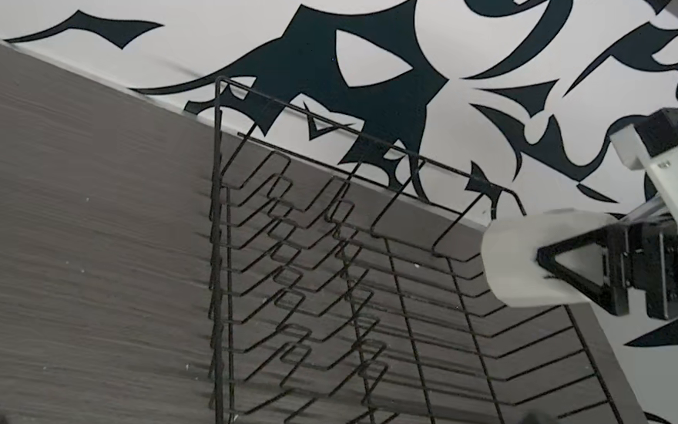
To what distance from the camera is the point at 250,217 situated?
1.942 ft

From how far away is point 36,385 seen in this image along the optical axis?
37.2 centimetres

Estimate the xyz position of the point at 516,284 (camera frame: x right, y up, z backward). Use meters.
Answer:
(0.165, -0.062, -0.540)

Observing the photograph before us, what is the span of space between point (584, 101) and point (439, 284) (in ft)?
1.04

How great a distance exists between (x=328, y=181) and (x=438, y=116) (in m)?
0.18

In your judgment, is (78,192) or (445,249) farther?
(445,249)

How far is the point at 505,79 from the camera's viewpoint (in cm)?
72.0

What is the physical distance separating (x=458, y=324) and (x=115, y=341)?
0.45 m

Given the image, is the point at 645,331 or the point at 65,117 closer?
the point at 65,117

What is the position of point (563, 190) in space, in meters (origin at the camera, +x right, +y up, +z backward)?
(0.360, 0.039, -0.918)

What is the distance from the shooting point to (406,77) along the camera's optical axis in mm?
689

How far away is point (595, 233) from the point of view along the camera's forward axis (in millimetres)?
460

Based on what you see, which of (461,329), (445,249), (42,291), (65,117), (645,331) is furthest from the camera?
(645,331)

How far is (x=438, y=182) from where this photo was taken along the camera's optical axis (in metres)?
0.85

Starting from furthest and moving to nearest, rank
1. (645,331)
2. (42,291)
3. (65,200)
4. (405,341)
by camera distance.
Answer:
(645,331), (405,341), (65,200), (42,291)

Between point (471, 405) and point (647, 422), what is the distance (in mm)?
363

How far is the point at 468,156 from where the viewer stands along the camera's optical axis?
2.697 ft

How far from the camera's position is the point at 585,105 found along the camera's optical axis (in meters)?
0.78

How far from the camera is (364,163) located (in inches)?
31.02

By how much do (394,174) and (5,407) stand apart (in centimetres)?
59.6

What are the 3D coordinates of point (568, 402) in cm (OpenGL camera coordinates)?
(29.2, -22.9, -76.6)

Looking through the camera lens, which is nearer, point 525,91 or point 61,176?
point 61,176

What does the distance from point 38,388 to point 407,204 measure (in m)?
0.56
